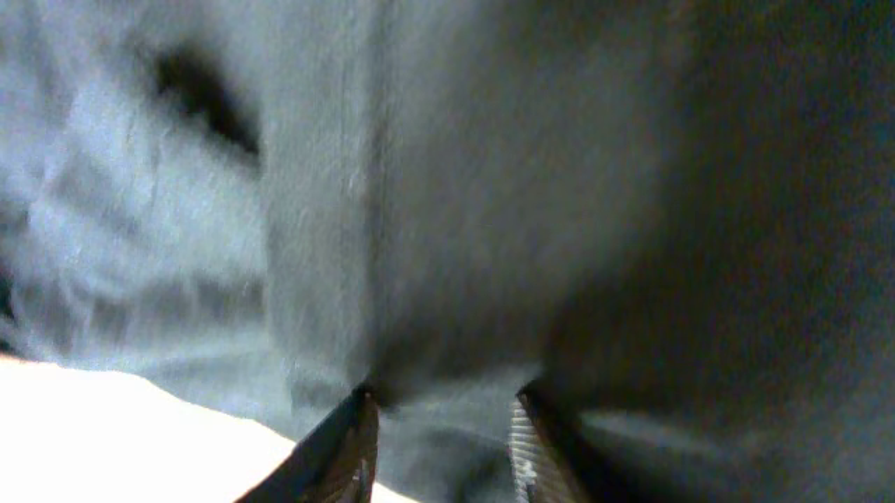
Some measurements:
Operator: What two moves in the plane perpendicular to the gripper's axis would put the TCP in line with the black garment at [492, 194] in centimeters? Spell it out.
Robot: one centimetre right, four centimetres up
Operator: Distance from the jaw tips to the black garment along the approach axis in centimeters? Spell it out.
Robot: one centimetre
